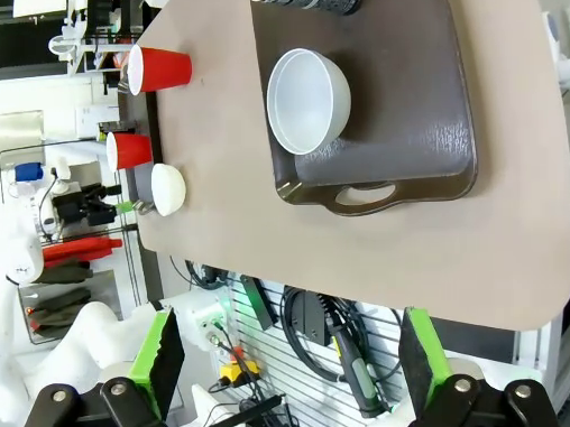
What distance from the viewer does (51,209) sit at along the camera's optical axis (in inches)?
28.93

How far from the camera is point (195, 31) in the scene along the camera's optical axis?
2.355 feet

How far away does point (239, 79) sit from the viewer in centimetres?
61.8

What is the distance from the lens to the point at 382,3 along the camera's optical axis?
37.1cm

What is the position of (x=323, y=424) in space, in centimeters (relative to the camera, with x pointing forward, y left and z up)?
(83.5, -8.8, -47.7)

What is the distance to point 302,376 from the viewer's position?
0.870 metres

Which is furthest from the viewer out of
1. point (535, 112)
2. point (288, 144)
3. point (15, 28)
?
point (15, 28)

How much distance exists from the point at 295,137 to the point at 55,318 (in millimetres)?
4409

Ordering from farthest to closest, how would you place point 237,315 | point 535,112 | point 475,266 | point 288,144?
point 237,315
point 288,144
point 475,266
point 535,112

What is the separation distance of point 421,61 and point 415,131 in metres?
0.069

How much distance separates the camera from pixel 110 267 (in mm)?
4281

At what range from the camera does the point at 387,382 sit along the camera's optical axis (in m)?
0.664

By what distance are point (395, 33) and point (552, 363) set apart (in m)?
0.459

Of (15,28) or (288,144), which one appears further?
(15,28)

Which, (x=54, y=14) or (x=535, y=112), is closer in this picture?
(x=535, y=112)

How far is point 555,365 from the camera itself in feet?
1.471

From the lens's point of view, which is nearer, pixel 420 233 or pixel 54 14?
pixel 420 233

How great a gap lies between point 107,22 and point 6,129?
6.121 ft

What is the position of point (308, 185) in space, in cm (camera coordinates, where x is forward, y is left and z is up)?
(51.9, -2.9, 3.6)

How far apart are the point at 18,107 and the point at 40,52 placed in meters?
0.685

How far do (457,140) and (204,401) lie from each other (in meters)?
1.243

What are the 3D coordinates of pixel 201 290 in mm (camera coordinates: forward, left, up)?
(1163, 245, -227)

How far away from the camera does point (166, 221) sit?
1.005m
